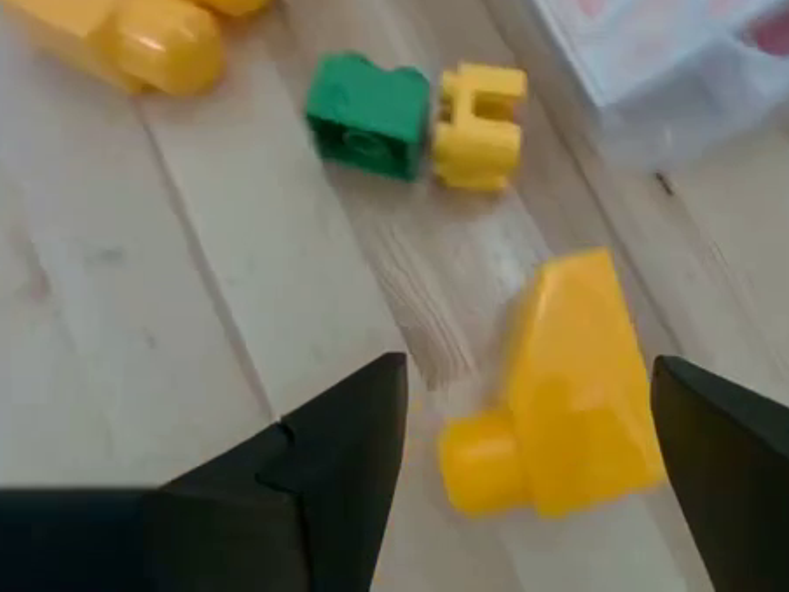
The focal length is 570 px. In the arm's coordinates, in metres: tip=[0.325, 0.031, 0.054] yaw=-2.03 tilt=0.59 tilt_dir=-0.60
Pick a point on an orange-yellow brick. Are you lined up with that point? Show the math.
Orange-yellow brick: at (568, 397)
Where the gripper would land: (503, 385)
Offset right in the picture ≈ 0.016 m
Offset up in the picture ≈ -0.003 m
Picture right, in the arm's axes = (cos(yaw), sin(yaw)) = (cos(-2.03), sin(-2.03)) = (-0.443, -0.896)
Picture up, in the arm's axes = (-sin(yaw), cos(yaw)) = (0.896, -0.443)
Move = offset right * picture right + offset up * picture up = 0.016 * (-0.443, -0.896) + (-0.003) * (0.896, -0.443) = (-0.010, -0.013) m
Goal = tip + move = (0.325, 0.031) + (-0.010, -0.013) = (0.315, 0.018) m
Length of the move = sqrt((-0.010)^2 + (-0.013)^2) = 0.016 m
Lined up (within 0.02 m)? 0.016 < 0.02, so yes
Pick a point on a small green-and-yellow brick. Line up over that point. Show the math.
Small green-and-yellow brick: at (412, 117)
Where the gripper would land: (503, 385)
Offset right in the picture ≈ -0.026 m
Offset up in the picture ≈ 0.072 m
Picture right, in the arm's axes = (cos(yaw), sin(yaw)) = (cos(-2.03), sin(-2.03)) = (-0.443, -0.896)
Picture up, in the arm's axes = (-sin(yaw), cos(yaw)) = (0.896, -0.443)
Move = offset right * picture right + offset up * picture up = -0.026 * (-0.443, -0.896) + 0.072 * (0.896, -0.443) = (0.076, -0.009) m
Goal = tip + move = (0.325, 0.031) + (0.076, -0.009) = (0.401, 0.022) m
Length of the move = sqrt(0.076^2 + (-0.009)^2) = 0.077 m
Lined up before moving (within 0.02 m)? 0.077 >= 0.02, so no
